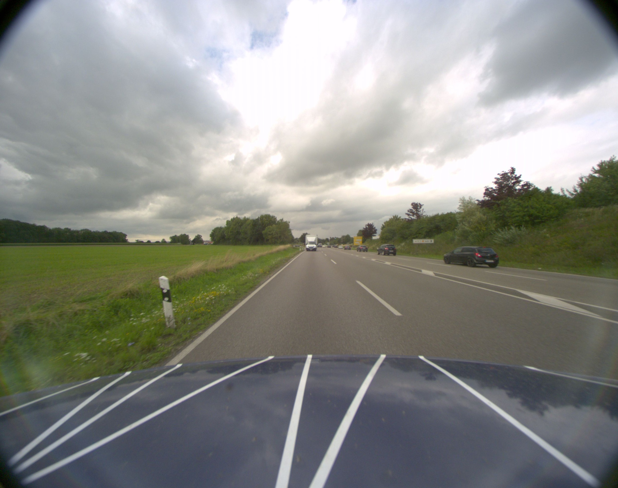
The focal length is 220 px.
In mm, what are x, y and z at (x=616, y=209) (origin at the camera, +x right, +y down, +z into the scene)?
(24118, -2902, 17110)

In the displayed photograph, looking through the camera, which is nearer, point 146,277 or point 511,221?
point 146,277

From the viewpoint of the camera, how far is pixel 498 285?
27.7 feet

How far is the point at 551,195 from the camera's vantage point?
20.2m

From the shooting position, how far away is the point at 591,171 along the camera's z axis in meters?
24.8

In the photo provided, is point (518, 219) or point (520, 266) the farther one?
point (518, 219)

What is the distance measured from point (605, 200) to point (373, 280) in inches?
1091

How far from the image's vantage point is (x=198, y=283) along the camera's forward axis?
9.17 meters

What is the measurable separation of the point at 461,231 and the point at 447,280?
2128 centimetres

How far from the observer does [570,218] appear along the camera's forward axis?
1912 cm

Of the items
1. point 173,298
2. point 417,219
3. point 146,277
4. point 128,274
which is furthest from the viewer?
point 417,219

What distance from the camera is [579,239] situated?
1562 cm

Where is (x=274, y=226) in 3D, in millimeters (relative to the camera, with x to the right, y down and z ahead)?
(-11046, -6018, 66708)

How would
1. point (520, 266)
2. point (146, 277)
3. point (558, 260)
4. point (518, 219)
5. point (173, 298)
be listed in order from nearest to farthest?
point (173, 298), point (146, 277), point (558, 260), point (520, 266), point (518, 219)

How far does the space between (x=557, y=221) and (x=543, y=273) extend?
1204 cm

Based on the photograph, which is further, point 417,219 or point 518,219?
point 417,219

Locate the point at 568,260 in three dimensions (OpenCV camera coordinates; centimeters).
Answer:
(1729, 93, 1455)

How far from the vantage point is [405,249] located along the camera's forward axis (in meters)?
39.0

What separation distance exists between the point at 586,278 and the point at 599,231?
8.06 metres

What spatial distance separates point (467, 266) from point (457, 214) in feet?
49.5

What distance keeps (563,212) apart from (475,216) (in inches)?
255

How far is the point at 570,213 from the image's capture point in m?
19.9

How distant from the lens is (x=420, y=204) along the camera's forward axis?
44037mm
